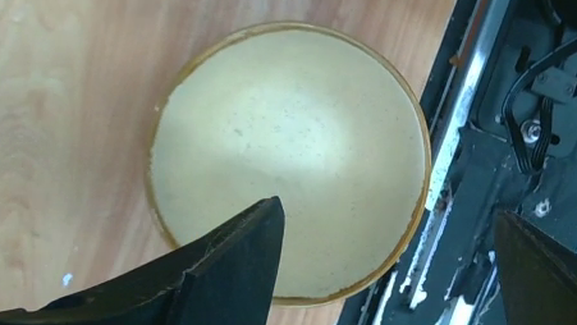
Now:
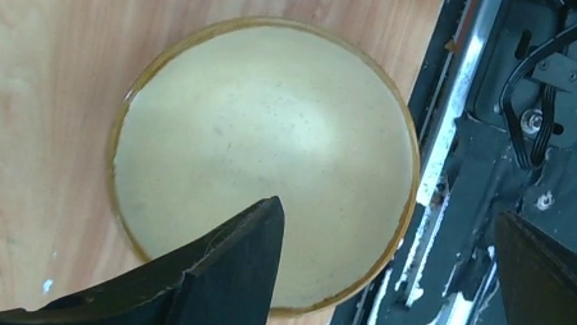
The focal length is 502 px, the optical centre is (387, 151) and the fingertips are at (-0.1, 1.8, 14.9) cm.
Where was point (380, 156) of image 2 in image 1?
[393, 157]
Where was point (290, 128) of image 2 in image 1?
[306, 130]
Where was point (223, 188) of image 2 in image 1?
[241, 186]
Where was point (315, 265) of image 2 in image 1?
[329, 258]
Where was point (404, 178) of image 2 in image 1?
[416, 177]
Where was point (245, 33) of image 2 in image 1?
[273, 37]
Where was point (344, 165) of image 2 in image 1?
[357, 166]
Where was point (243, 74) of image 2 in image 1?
[266, 78]
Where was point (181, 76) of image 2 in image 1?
[214, 75]
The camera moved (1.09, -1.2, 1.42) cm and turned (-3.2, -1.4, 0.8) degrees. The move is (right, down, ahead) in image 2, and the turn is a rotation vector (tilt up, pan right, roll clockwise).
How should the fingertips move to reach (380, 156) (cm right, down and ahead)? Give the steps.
Match in image 1: (393, 157)
Lens distortion: small
Corrected for the turn = (393, 157) rotated by (3.2, 1.4, -0.8) degrees = (405, 129)
Shift in y = 129 − 156 = -27 px
Pixels from centre = 129 − 151 = -22 px
Depth = (focal length × move down − pixels from centre × move ahead) ÷ shift = (502 × (-1.2) − (-22) × 1.42) ÷ (-27) = (-602.4 − (-31.24)) ÷ (-27) = -571.16 ÷ (-27) = 21.2 cm
Right of the camera = (x − centre x) × depth ÷ focal length = (380 − 387) × 21.2 ÷ 502 = -0.3 cm
Down from the camera = (y − centre y) × depth ÷ focal length = (156 − 151) × 21.2 ÷ 502 = 0.2 cm
From the fingertips = (right, down, depth) − fingertips = (-0.3, 0.2, 21.2) − (-0.1, 1.8, 14.9) = (-0.2, -1.6, 6.3) cm
Between the fingers? no
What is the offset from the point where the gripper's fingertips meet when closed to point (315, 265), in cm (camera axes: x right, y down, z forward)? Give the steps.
Match in image 1: (329, 258)
Lens distortion: small
Corrected for the turn = (329, 258) rotated by (3.2, 1.4, -0.8) degrees = (343, 229)
Shift in y = 229 − 265 = -36 px
Pixels from centre = 229 − 151 = 78 px
Depth = (focal length × move down − pixels from centre × move ahead) ÷ shift = (502 × (-1.2) − 78 × 1.42) ÷ (-36) = (-602.4 − 110.76) ÷ (-36) = -713.16 ÷ (-36) = 19.8 cm
Right of the camera = (x − centre x) × depth ÷ focal length = (315 − 387) × 19.8 ÷ 502 = -2.8 cm
Down from the camera = (y − centre y) × depth ÷ focal length = (265 − 151) × 19.8 ÷ 502 = 4.5 cm
From the fingertips = (right, down, depth) − fingertips = (-2.8, 4.5, 19.8) − (-0.1, 1.8, 14.9) = (-2.7, 2.7, 4.9) cm
Between the fingers? no
